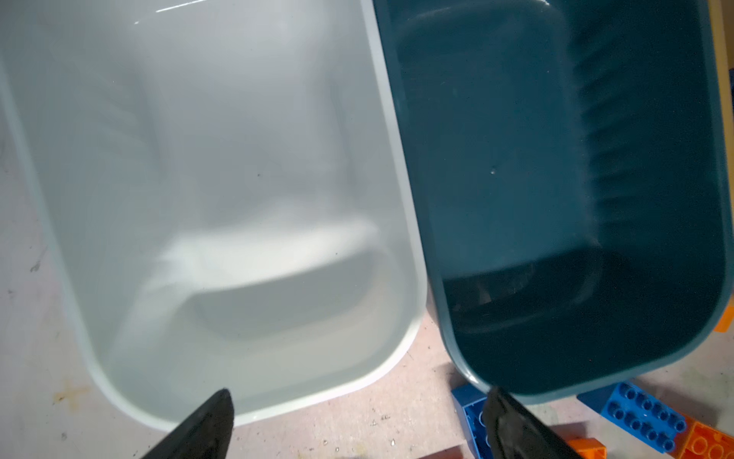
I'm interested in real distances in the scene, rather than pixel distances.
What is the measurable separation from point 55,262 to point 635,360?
293 mm

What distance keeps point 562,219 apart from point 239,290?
0.244m

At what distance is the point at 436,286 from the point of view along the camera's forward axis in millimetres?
129

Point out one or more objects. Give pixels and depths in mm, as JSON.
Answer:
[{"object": "teal tub", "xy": [516, 159], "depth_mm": 190}, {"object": "white tub", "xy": [237, 159], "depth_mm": 178}]

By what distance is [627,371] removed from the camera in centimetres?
13.5

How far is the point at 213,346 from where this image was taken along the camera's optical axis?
7.07 inches

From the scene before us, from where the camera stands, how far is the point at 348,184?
0.597ft

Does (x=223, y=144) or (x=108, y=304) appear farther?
(x=223, y=144)

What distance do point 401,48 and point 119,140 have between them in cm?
19.2

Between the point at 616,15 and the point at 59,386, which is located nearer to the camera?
the point at 616,15

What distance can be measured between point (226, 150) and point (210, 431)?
0.520 ft

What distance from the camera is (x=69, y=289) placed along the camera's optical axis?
11.9 cm

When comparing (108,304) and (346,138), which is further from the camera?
(346,138)

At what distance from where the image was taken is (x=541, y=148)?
0.625 feet

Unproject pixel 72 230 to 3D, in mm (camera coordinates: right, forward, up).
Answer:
(-138, 125, 9)

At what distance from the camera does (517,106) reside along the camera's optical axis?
188 millimetres

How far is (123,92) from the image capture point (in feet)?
0.551

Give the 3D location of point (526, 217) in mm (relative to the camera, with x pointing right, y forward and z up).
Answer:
(128, 193, 23)
